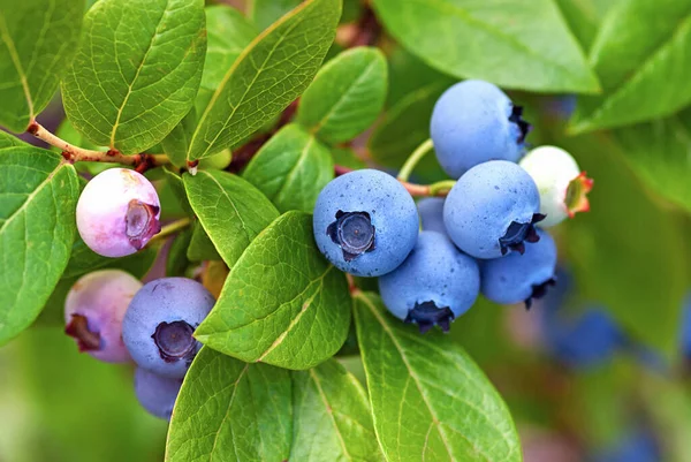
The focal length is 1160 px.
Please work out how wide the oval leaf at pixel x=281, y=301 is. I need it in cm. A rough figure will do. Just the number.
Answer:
2
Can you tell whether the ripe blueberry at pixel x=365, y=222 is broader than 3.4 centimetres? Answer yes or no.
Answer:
No
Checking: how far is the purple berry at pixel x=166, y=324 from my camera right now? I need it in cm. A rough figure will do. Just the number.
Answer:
17
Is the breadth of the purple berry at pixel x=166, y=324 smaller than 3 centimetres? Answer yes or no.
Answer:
Yes
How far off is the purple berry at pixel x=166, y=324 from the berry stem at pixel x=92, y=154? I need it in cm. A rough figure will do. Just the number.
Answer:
3
